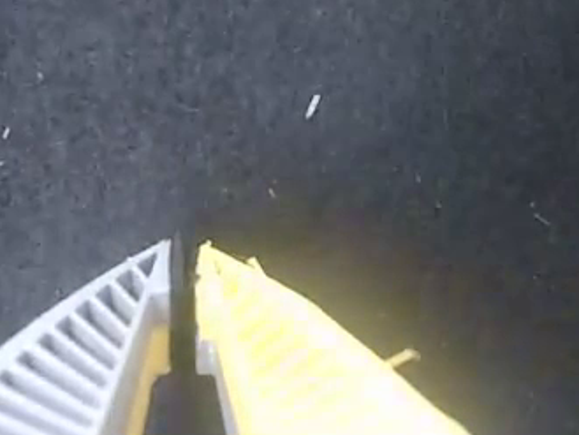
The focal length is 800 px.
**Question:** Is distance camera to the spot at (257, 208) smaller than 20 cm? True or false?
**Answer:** true

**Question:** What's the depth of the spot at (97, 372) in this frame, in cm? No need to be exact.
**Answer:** Looks like 10 cm.

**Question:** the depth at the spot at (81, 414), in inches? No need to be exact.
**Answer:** About 4 in.

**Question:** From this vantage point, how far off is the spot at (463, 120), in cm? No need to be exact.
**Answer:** The spot at (463, 120) sits about 13 cm away.

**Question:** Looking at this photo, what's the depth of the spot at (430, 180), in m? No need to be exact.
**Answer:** Depth: 0.13 m.

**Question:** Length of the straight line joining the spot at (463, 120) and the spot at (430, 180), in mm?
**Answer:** Looks like 12 mm.

